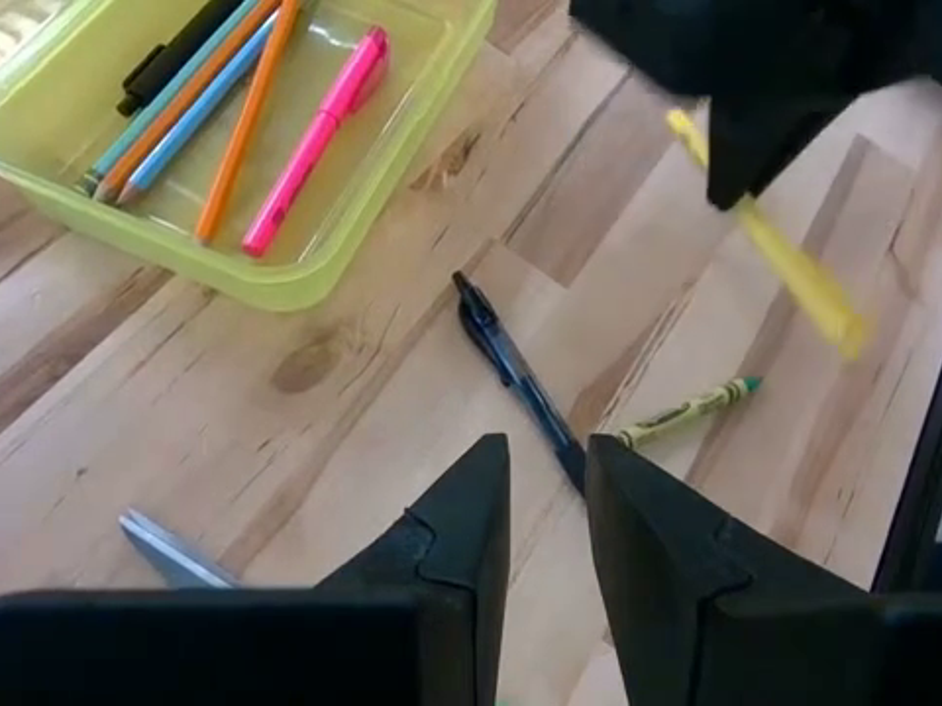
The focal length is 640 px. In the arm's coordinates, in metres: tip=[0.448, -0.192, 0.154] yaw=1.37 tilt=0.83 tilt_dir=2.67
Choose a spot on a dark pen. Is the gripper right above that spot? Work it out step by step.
Dark pen: at (481, 324)
Spot straight below the gripper: (419, 571)
Error right in the image: about 0.020 m
Error up in the image: about 0.100 m
Image right, in the arm's axes = (cos(yaw), sin(yaw)) = (cos(1.37), sin(1.37)) = (0.199, 0.980)
Image up, in the arm's axes = (-sin(yaw), cos(yaw)) = (-0.980, 0.199)
Move = error right * image right + error up * image up = 0.020 * (0.199, 0.980) + 0.100 * (-0.980, 0.199) = (-0.094, 0.040) m
Target = tip + move = (0.448, -0.192) + (-0.094, 0.040) = (0.354, -0.152) m
Length of the move = sqrt((-0.094)^2 + 0.040^2) = 0.102 m
Lined up (within 0.02 m)? 0.102 >= 0.02, so no
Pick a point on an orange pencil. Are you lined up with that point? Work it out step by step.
Orange pencil: at (114, 179)
Spot straight below the gripper: (419, 571)
Error right in the image: about -0.132 m
Error up in the image: about 0.144 m
Image right, in the arm's axes = (cos(yaw), sin(yaw)) = (cos(1.37), sin(1.37)) = (0.199, 0.980)
Image up, in the arm's axes = (-sin(yaw), cos(yaw)) = (-0.980, 0.199)
Move = error right * image right + error up * image up = -0.132 * (0.199, 0.980) + 0.144 * (-0.980, 0.199) = (-0.167, -0.101) m
Target = tip + move = (0.448, -0.192) + (-0.167, -0.101) = (0.281, -0.293) m
Length of the move = sqrt((-0.167)^2 + (-0.101)^2) = 0.195 m
Lined up (within 0.02 m)? 0.195 >= 0.02, so no
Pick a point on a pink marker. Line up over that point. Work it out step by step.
Pink marker: at (360, 79)
Spot straight below the gripper: (419, 571)
Error right in the image: about -0.042 m
Error up in the image: about 0.213 m
Image right, in the arm's axes = (cos(yaw), sin(yaw)) = (cos(1.37), sin(1.37)) = (0.199, 0.980)
Image up, in the arm's axes = (-sin(yaw), cos(yaw)) = (-0.980, 0.199)
Move = error right * image right + error up * image up = -0.042 * (0.199, 0.980) + 0.213 * (-0.980, 0.199) = (-0.217, 0.001) m
Target = tip + move = (0.448, -0.192) + (-0.217, 0.001) = (0.231, -0.191) m
Length of the move = sqrt((-0.217)^2 + 0.001^2) = 0.217 m
Lined up before moving (within 0.02 m)? 0.217 >= 0.02, so no
